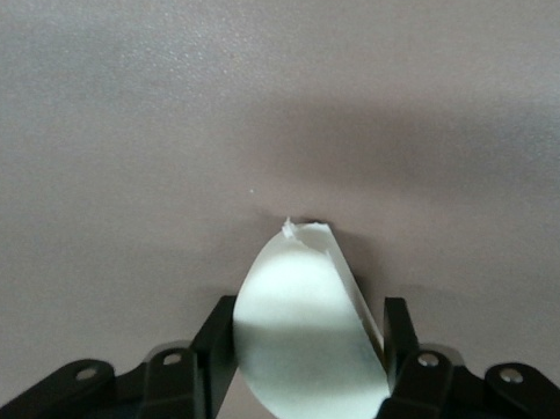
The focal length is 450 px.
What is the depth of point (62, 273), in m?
0.165
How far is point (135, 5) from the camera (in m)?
0.149
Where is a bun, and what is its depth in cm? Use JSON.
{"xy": [306, 350], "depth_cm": 13.6}
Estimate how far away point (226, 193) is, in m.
0.160
